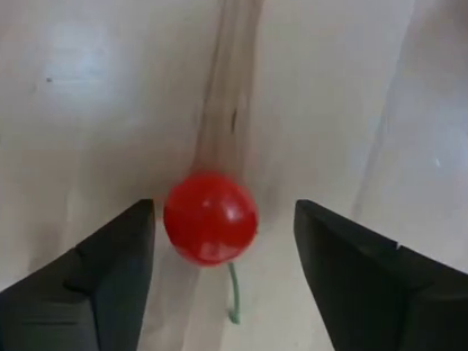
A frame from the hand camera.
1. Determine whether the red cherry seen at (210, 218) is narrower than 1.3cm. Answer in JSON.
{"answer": false}
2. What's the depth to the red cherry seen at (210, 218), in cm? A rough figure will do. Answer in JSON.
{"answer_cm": 10}
